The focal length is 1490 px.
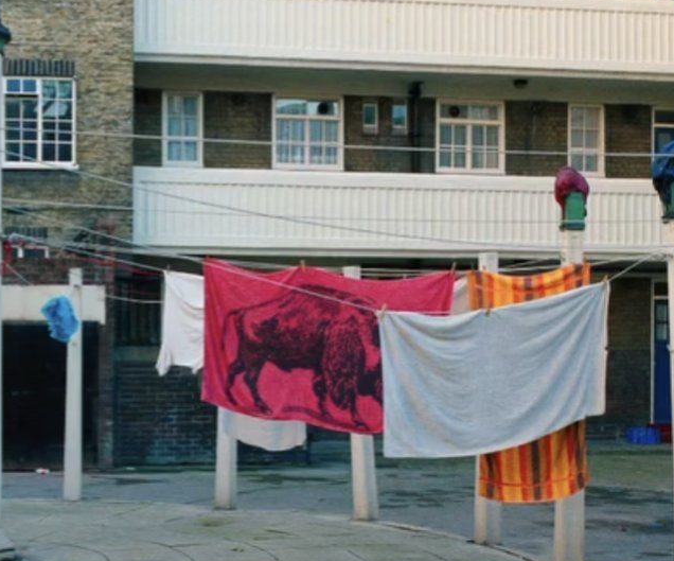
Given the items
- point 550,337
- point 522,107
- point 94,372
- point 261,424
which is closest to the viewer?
point 550,337

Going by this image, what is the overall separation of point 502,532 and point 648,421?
14.5 m

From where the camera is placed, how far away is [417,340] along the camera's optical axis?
12.3 m

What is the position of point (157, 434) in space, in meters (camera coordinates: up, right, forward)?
(-2.64, -3.09, 25.59)

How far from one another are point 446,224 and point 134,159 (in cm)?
590

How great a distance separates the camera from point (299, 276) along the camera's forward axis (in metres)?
13.8

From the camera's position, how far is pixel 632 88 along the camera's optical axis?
30015mm

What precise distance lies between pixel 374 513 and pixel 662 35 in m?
14.8

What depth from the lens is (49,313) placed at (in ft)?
61.6

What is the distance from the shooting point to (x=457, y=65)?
27747 mm

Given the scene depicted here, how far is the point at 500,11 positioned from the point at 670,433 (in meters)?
9.16

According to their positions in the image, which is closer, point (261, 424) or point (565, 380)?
point (565, 380)

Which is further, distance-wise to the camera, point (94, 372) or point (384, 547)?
point (94, 372)

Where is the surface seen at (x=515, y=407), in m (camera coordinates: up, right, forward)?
(-1.06, 1.49, 12.54)

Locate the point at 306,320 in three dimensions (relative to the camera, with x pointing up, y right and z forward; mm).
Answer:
(-365, -274, 13516)

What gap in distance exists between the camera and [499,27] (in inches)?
1099

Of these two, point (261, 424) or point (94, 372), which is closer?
point (261, 424)

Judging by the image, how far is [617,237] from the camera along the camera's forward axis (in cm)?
2806

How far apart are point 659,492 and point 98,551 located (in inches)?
399

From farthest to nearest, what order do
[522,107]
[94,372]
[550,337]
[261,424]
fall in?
[522,107] → [94,372] → [261,424] → [550,337]

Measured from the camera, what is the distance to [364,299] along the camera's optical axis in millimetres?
13953

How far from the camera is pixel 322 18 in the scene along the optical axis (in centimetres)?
2706

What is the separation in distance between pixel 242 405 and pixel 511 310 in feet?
9.19
